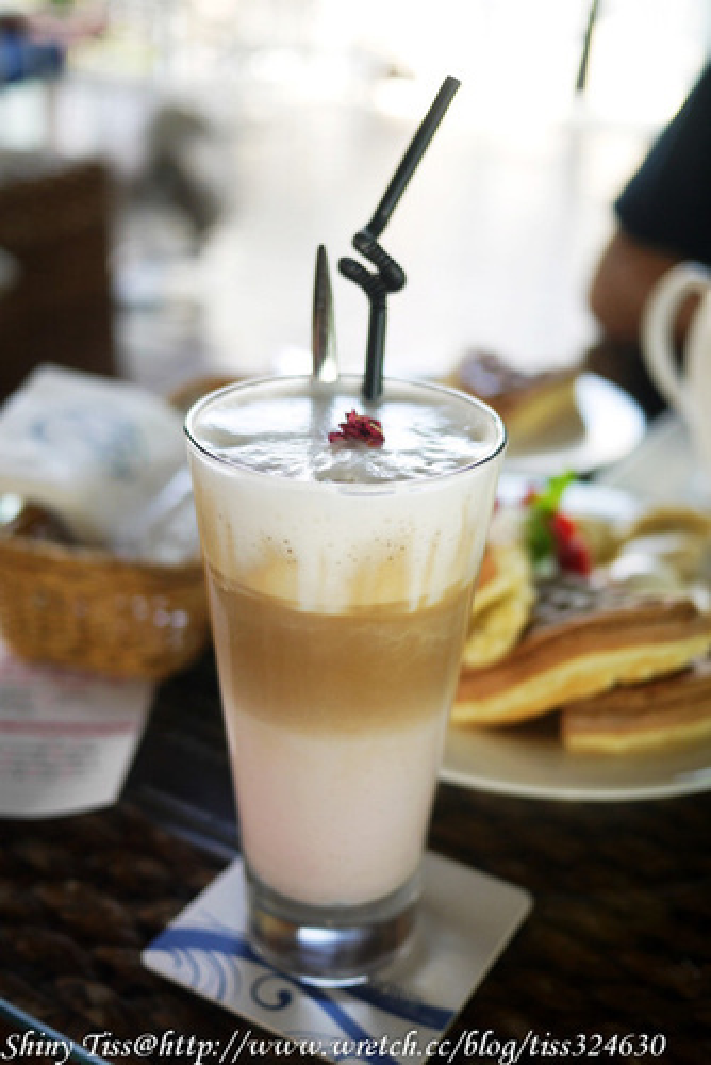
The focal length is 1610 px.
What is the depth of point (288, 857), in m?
0.459
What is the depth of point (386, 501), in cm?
40.1
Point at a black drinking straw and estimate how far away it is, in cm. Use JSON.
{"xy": [373, 248], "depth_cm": 42.1}
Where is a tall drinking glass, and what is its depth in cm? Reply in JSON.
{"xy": [339, 642], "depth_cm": 42.5}
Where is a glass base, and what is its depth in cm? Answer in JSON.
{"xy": [331, 934], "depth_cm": 46.0}
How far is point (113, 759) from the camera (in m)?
0.544
